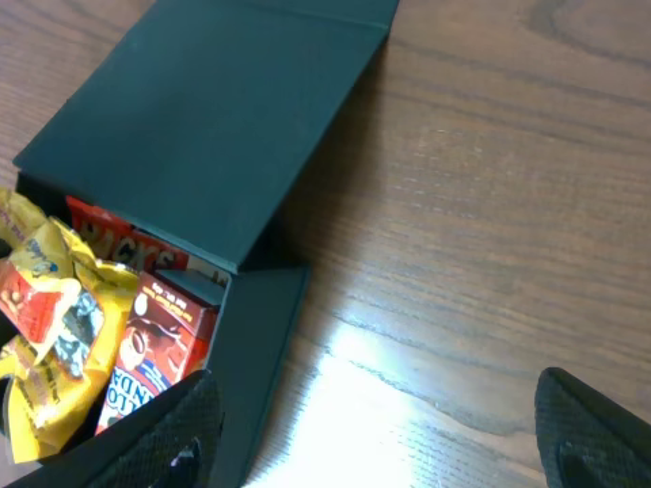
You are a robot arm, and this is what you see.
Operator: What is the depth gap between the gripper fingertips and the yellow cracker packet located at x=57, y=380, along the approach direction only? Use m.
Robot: Close to 0.165 metres.
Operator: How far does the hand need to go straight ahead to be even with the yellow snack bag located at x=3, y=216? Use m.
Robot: Estimated 0.173 metres.
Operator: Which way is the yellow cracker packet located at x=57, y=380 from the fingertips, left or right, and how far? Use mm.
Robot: 222 millimetres left.
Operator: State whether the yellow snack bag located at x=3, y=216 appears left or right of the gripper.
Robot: Left, that's it.
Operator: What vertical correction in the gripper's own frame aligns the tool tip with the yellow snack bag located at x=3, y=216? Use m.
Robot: Move the gripper 0.024 metres down.
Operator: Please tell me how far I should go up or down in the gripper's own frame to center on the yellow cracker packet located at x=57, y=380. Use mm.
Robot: Move 145 millimetres down.
